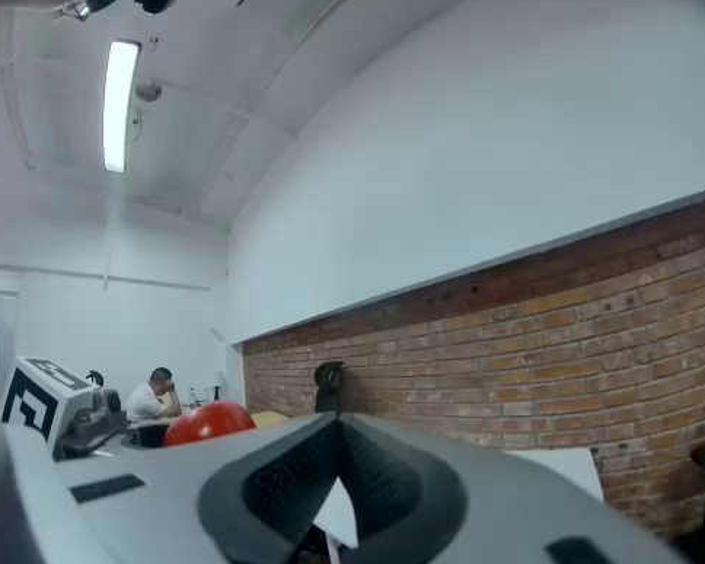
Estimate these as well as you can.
Is the surface at (453, 394) further away from the camera than the surface at (176, 207)?
no
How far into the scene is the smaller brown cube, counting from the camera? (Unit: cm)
I don't see any smaller brown cube in this image.
Compute the depth of the surface at (503, 264) in camera coordinates. (Unit: cm)
74 cm
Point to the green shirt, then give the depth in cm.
This image doesn't seem to have a green shirt in it.
